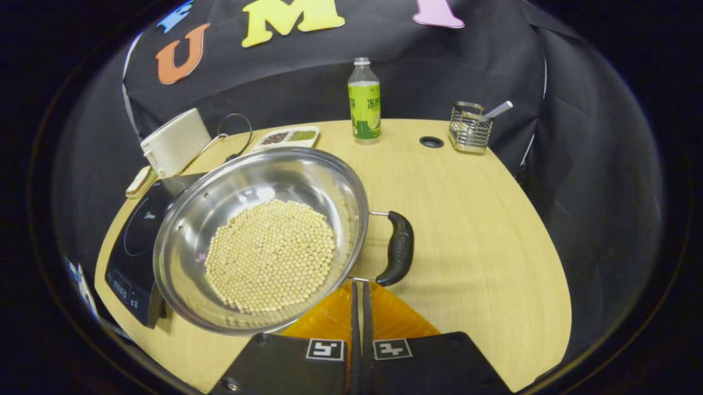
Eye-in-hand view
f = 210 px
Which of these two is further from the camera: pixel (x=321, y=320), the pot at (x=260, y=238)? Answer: the pot at (x=260, y=238)
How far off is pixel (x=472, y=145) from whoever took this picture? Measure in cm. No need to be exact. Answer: 36 cm
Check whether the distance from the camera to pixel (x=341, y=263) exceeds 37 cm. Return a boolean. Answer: false
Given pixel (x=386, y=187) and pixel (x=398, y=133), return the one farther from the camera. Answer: pixel (x=398, y=133)
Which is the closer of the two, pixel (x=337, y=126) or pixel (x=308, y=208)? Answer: pixel (x=308, y=208)
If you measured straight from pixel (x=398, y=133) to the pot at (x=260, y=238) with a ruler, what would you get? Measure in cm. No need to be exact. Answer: 40 cm
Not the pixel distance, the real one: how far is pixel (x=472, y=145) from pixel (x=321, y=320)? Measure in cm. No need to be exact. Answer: 43 cm
